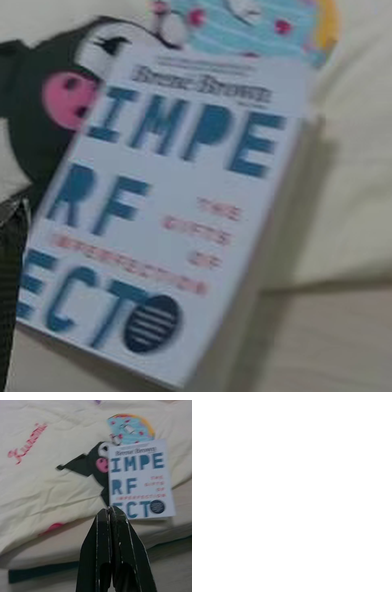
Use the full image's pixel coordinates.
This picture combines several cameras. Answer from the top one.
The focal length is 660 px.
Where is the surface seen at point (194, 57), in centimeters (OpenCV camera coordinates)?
(-0.1, -9.0, 42.7)

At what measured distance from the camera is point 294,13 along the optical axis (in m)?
0.456

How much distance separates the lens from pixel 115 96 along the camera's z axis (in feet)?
1.419

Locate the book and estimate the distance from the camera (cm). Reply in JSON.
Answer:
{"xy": [167, 221], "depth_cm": 38.2}

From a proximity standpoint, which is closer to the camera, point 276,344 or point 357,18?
point 276,344

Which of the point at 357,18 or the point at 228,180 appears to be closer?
the point at 228,180

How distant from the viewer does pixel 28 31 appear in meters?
0.452

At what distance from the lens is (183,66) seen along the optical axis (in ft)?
1.401

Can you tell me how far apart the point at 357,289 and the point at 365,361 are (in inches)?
1.63

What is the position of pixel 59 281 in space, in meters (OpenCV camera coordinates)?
(-0.080, 0.049, 0.389)

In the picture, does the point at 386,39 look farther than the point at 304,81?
Yes

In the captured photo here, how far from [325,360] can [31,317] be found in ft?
0.556

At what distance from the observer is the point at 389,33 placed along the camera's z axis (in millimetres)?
441

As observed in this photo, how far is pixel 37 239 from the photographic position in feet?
1.335

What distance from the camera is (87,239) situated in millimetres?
395

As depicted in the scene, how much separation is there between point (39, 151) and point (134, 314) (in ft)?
0.433

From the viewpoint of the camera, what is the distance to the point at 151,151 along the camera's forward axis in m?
0.406

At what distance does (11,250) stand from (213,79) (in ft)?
1.062
